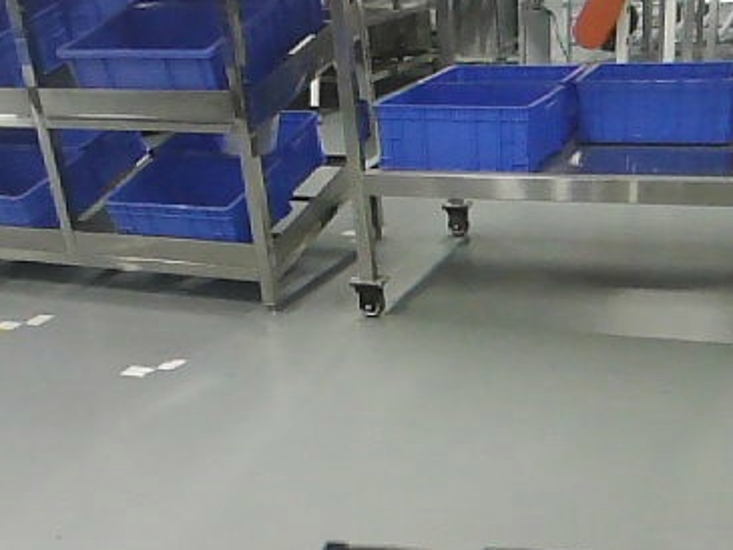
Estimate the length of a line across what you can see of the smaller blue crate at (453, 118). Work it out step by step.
Physical size: about 51.4 cm
Edge pixels: (378, 118), (575, 118)
Apparent size = 575 - 378 = 197 px
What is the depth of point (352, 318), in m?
2.54
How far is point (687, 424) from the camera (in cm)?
196.5
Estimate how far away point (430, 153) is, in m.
2.40
